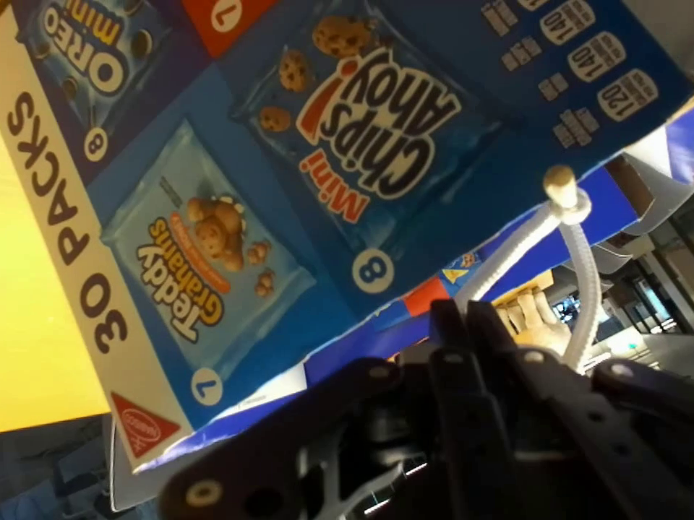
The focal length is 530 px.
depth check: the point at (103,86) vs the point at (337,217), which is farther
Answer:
The point at (103,86)
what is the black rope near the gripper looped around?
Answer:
the rope is white, looped around a small peg
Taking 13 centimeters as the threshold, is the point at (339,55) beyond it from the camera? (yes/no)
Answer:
Yes
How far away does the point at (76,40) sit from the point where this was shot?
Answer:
23.6 centimeters
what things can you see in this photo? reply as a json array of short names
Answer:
["nabisco snack box", "white rope", "wooden-looking peg", "black gripper", "yellow surface"]
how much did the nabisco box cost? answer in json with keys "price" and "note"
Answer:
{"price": null, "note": "can't tell the price from the photo"}
